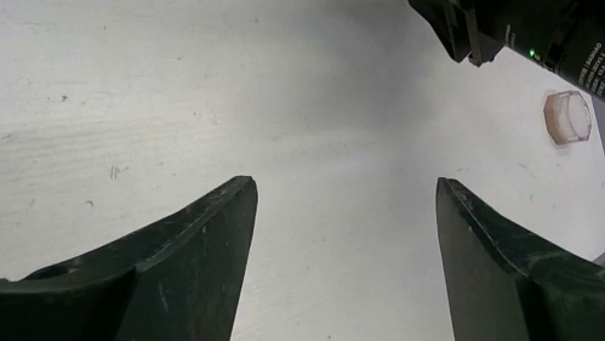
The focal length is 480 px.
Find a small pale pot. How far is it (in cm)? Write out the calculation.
Position in the image: (569, 115)
Endpoints: (563, 91), (571, 142)
Apparent size = √((571 − 563)² + (142 − 91)²) = 52 px
True size ≈ 6.3 cm
Distance from the camera = focal length × true size ÷ apparent size = 480 × 6.3 ÷ 52 = 58.2 cm
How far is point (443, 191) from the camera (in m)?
0.138
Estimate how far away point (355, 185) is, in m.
0.364
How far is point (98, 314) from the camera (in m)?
0.065
